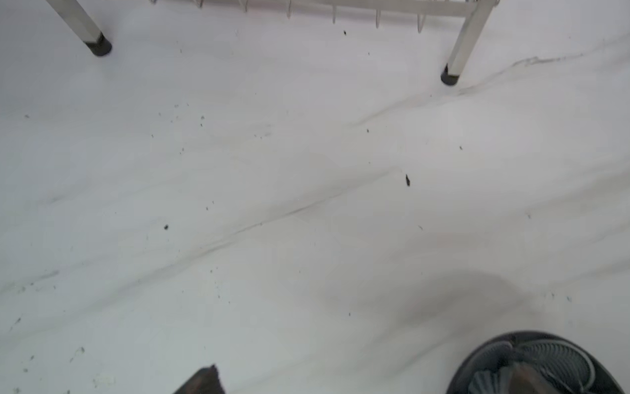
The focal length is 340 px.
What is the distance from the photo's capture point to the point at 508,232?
248 mm

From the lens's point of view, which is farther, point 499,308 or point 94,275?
point 94,275

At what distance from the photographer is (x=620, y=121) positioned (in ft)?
0.897

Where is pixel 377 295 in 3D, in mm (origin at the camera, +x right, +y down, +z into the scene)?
(47, 67, 241)

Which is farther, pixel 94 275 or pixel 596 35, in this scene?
pixel 596 35

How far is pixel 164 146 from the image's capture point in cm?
28.6

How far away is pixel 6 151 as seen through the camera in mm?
290

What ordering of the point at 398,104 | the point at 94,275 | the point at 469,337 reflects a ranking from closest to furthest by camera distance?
the point at 469,337
the point at 94,275
the point at 398,104

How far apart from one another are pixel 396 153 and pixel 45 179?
269mm

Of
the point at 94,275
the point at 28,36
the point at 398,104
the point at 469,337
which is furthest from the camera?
the point at 28,36

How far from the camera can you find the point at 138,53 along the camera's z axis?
31.5cm

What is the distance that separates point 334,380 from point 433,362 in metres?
0.070

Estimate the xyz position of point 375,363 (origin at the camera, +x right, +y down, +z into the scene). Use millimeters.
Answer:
(43, 108, 226)

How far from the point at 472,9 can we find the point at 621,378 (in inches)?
10.61

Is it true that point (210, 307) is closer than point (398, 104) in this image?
Yes

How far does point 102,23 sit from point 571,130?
430mm

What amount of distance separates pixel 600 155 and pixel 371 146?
0.206 metres

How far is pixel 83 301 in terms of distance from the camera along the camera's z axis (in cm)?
25.2

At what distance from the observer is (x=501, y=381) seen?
0.168 meters

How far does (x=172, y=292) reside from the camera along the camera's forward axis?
250 millimetres

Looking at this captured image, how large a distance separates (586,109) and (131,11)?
0.427 meters

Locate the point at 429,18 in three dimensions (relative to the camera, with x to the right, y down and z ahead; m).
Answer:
(0.115, -0.164, 0.318)

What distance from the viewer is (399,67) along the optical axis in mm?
301
